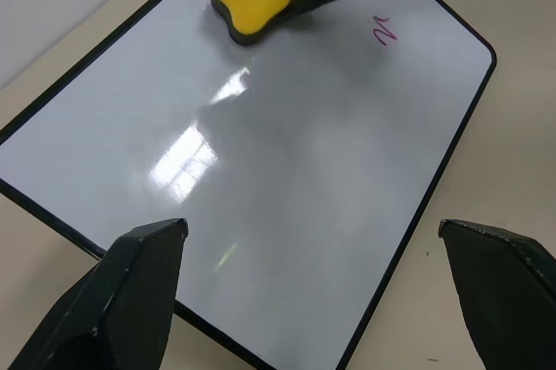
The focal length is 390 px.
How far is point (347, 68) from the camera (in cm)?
23.7
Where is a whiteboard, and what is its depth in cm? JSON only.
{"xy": [300, 148], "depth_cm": 21.4}
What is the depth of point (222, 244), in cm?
18.9
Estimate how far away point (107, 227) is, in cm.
17.1
